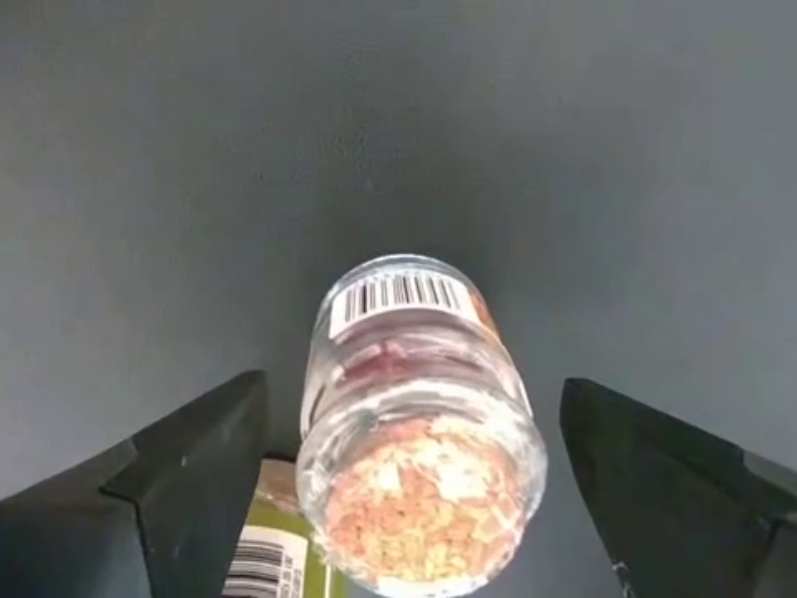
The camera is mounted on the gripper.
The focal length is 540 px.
Under 2cm from my fingertips to the small cork-topped spice jar?
a: No b: Yes
=> a
